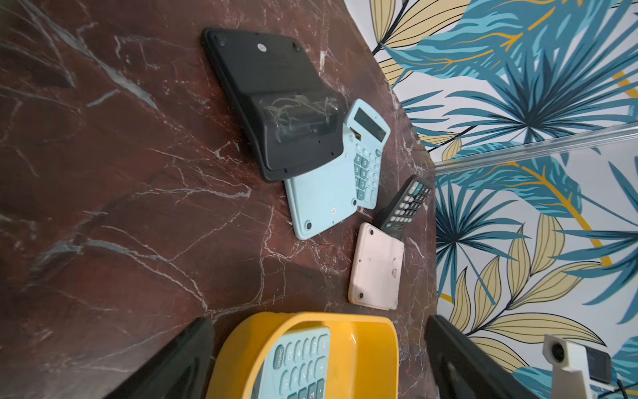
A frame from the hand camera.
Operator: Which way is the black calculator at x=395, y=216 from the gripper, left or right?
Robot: Right
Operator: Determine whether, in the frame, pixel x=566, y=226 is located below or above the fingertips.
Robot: Above
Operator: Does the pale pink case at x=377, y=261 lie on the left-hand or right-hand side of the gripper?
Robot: Right
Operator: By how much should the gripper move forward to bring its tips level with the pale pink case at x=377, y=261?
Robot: 22.7 cm
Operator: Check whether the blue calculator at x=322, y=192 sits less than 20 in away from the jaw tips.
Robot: Yes
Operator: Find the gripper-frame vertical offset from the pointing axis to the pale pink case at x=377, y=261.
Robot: Down 16.8 cm
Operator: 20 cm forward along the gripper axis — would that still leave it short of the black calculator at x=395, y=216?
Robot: Yes
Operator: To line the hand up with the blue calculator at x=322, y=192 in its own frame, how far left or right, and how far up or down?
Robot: Right 0.5 cm / down 3.0 cm
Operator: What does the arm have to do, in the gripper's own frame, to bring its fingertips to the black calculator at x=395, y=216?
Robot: Right 14.4 cm / down 12.9 cm / forward 29.6 cm
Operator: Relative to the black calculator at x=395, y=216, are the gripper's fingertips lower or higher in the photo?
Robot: Lower
